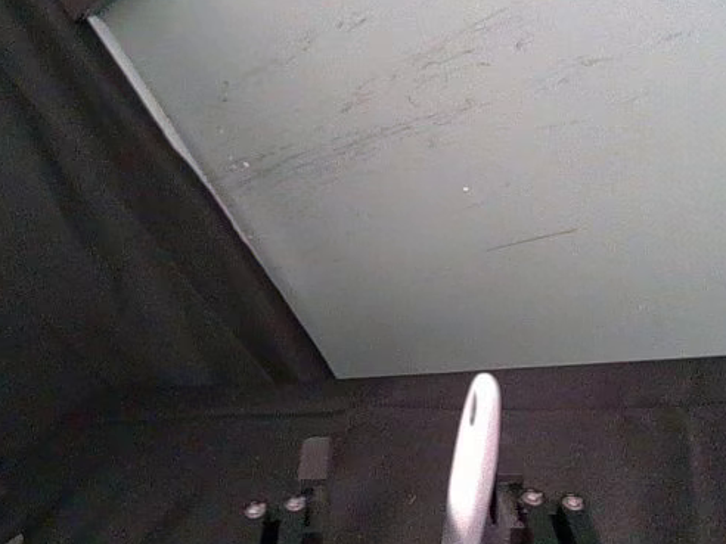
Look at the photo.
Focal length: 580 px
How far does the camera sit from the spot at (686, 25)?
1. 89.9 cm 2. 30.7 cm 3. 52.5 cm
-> 3.
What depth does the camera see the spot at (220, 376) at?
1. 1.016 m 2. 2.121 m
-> 1.
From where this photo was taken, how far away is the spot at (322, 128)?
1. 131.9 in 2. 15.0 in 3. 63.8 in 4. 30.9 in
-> 4.
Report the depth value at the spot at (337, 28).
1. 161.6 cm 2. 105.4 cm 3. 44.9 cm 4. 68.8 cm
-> 4.
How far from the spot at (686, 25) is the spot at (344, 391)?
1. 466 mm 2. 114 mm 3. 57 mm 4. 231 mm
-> 1.
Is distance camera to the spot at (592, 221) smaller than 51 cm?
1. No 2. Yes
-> 1.
